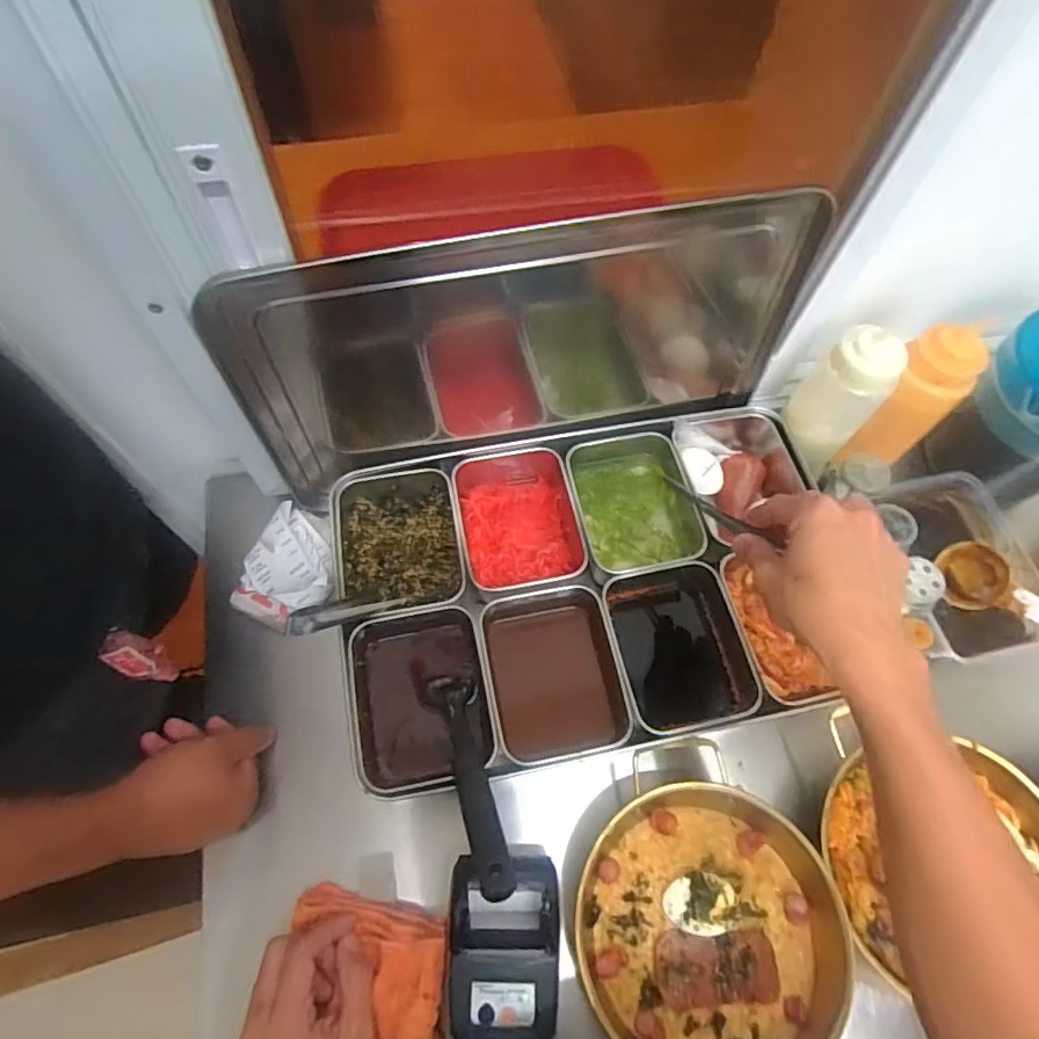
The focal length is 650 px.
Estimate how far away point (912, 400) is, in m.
0.551
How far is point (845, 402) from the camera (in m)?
0.544
